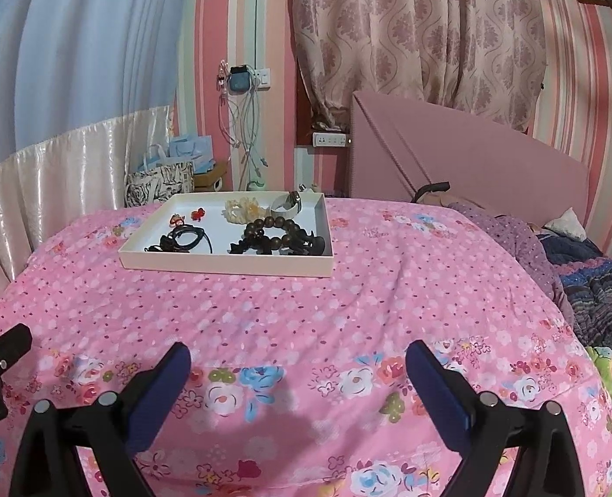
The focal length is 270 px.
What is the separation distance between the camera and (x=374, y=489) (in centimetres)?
13.8

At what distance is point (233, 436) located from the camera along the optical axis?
0.17m

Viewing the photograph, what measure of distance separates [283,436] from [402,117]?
119.0 cm

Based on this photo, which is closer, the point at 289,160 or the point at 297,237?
the point at 297,237

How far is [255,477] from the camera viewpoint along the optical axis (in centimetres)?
14.5

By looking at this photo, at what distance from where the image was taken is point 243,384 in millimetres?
221

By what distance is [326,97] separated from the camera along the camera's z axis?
3.396 ft

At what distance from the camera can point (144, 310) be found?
0.29 metres

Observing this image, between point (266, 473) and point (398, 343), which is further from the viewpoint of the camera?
point (398, 343)

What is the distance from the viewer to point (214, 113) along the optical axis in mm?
1045

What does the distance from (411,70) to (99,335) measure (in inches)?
53.24

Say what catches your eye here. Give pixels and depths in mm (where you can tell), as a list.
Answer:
- black clip (311, 244): 393 mm
- pink headboard (470, 170): 1104 mm
- red charm (197, 213): 505 mm
- white tray (226, 265): 359 mm
- dark wooden bead bracelet (274, 231)
- black cord bracelet (184, 239)

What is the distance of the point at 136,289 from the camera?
0.33 m

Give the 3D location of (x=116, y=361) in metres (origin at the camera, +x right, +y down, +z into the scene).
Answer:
(-0.206, 0.121, 0.220)

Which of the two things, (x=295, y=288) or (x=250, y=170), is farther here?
(x=250, y=170)

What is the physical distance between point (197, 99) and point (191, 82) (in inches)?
3.59

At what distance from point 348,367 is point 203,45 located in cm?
128.5

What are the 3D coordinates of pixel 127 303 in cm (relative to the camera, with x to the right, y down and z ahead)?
(-24.0, 7.1, 30.0)
